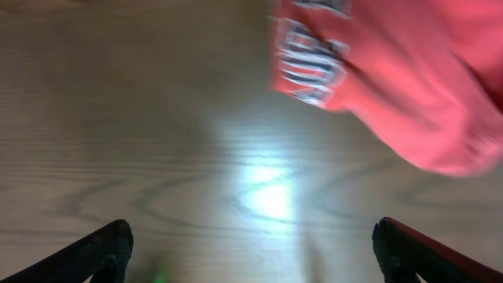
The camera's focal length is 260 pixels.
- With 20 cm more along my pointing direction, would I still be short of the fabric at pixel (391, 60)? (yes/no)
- no
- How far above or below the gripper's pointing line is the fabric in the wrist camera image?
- up: 4.0 cm
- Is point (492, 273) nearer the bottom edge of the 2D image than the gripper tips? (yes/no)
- yes
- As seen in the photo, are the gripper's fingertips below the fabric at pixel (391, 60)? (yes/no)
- yes
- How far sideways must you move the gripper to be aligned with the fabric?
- right: 11.9 cm
